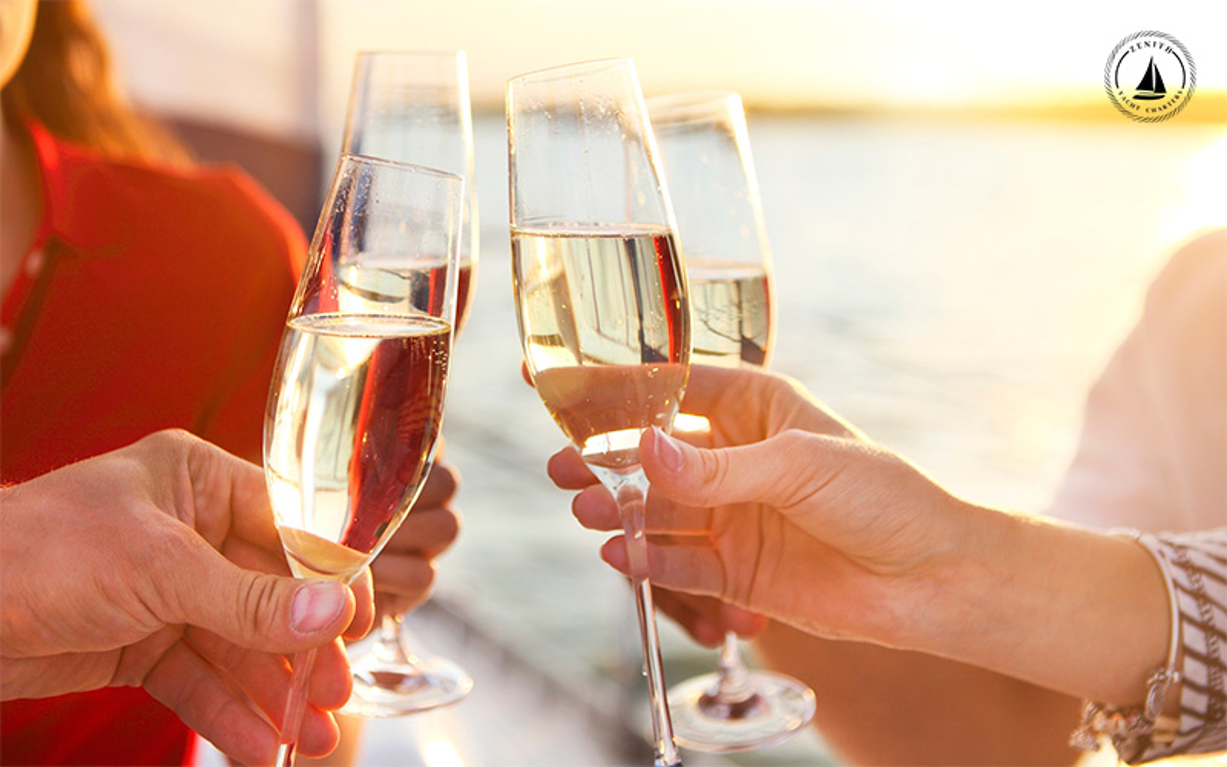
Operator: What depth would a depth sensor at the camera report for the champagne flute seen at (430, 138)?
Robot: about 22.6 in
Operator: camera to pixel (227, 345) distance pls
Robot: about 28.3 in
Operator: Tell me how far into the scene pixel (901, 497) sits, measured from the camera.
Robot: about 18.3 in
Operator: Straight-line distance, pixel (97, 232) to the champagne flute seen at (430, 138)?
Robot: about 7.5 in
